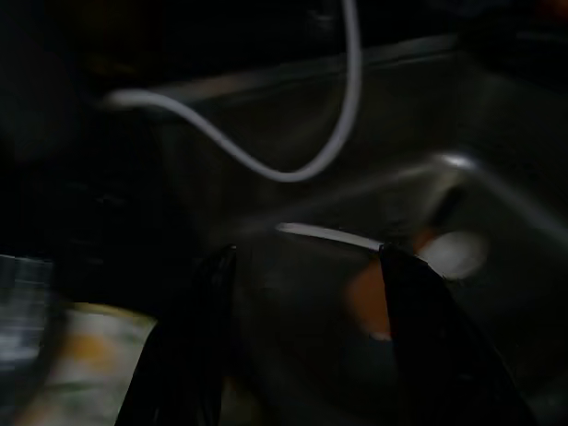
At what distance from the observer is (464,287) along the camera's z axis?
452 mm

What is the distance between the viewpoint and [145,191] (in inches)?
9.99

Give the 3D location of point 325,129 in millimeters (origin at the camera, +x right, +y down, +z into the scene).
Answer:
(53, -106, 470)

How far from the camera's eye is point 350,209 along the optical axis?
20.79 inches

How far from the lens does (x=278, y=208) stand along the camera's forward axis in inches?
20.12

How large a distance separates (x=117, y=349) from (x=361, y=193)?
44.9cm

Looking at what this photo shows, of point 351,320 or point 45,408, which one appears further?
point 351,320

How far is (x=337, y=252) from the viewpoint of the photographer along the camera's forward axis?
19.22 inches

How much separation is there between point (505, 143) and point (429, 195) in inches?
5.20

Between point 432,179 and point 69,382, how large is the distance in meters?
0.55

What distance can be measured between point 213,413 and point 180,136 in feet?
1.07

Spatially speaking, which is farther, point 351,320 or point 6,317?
point 351,320

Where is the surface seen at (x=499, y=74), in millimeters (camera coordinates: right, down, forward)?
(300, -193, 509)

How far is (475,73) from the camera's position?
51.5 cm

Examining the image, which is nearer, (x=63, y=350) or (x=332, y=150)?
(x=63, y=350)

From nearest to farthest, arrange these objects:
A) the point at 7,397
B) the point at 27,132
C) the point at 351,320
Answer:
the point at 7,397 < the point at 27,132 < the point at 351,320

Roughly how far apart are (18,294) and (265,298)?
30.8 centimetres

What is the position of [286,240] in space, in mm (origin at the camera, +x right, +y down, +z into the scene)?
(3, 38, 500)

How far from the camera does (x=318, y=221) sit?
51.3 centimetres

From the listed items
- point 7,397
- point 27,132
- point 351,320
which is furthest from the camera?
point 351,320

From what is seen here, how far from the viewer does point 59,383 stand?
0.14 meters

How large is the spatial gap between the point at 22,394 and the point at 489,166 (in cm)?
61.4

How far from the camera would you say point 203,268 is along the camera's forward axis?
0.306ft
